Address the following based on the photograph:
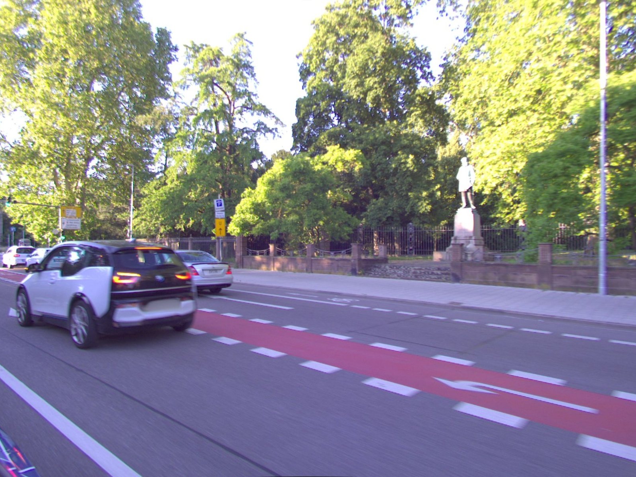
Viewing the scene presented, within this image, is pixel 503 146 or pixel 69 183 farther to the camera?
pixel 69 183

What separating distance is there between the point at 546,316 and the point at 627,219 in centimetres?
990

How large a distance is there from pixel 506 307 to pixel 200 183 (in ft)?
72.0

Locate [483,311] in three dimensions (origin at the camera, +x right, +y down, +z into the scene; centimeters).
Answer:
(404, 174, 979)

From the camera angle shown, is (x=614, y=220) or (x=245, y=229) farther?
(x=245, y=229)

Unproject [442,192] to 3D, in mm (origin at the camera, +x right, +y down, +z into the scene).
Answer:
(10220, -3623, 32764)

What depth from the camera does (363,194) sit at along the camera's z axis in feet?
133

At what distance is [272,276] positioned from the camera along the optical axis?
19439 mm

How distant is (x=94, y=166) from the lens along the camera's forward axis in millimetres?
41671

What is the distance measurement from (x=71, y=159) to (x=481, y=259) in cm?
3790

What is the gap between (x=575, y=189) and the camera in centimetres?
1222

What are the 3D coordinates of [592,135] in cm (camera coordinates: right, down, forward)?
(897, -327, 1317)

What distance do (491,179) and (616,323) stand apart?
63.6 ft

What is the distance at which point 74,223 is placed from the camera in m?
37.9

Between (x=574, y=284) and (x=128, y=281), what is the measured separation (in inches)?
509

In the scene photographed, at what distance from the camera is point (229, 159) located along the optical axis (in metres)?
29.4

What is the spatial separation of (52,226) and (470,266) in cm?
4061

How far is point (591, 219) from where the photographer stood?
14.9 m

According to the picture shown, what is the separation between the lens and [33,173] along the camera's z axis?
40.7 m

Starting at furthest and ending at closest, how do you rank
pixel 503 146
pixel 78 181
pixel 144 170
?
pixel 78 181, pixel 144 170, pixel 503 146

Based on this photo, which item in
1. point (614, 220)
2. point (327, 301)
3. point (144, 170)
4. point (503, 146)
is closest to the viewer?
point (327, 301)

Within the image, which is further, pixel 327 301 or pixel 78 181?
pixel 78 181

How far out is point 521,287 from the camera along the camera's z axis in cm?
1364
